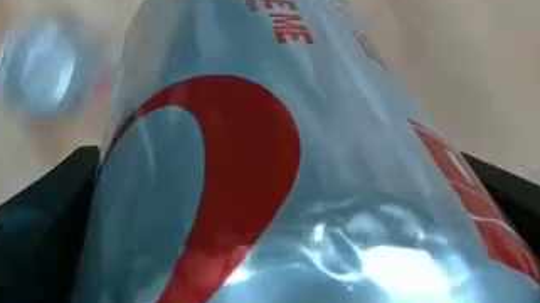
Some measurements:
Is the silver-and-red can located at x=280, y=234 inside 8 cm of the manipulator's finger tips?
yep

